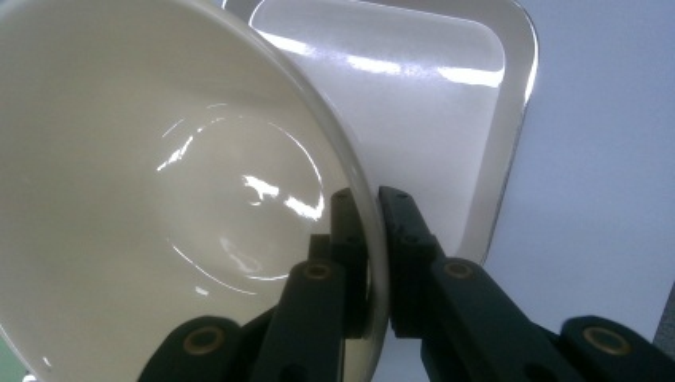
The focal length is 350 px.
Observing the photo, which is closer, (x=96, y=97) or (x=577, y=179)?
(x=96, y=97)

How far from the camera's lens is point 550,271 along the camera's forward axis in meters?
0.191

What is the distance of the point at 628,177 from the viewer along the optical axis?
181 millimetres

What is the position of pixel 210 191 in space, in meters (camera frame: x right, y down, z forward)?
(-0.059, 0.000, 0.163)

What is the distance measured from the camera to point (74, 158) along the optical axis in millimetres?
142

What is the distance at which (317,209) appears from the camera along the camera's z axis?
0.158 meters

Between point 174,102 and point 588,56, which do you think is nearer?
point 174,102

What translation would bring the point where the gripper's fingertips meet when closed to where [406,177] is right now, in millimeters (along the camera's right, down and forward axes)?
(29, -14, 73)

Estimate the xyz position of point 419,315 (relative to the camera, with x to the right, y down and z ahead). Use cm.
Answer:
(1.8, 2.7, 7.5)

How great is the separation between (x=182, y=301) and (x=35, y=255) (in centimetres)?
6.1

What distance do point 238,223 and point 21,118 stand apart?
0.287 ft

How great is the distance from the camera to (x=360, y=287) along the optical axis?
0.254 ft

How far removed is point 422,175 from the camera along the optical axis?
7.26 inches

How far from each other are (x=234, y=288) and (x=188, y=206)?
4.6 cm

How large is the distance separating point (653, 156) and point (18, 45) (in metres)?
0.270

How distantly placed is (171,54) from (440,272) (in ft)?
0.324

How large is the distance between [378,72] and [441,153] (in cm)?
5.3

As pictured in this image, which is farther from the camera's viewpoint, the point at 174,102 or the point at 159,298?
the point at 159,298

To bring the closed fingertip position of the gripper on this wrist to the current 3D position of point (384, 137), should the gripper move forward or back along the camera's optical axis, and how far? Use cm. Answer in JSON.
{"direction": "forward", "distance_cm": 6.9}

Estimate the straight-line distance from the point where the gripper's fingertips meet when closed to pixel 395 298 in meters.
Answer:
0.040

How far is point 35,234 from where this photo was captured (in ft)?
0.464

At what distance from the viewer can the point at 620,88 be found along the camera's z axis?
0.173 metres

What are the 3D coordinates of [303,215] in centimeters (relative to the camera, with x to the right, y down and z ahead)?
(-1.5, 1.1, 16.1)

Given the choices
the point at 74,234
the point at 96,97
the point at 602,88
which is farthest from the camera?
the point at 602,88

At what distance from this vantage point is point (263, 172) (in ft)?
0.511

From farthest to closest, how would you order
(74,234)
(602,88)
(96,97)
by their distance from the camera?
(602,88)
(74,234)
(96,97)

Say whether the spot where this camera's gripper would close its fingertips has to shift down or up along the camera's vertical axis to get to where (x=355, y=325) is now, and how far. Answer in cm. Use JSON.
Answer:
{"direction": "down", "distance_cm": 2.3}
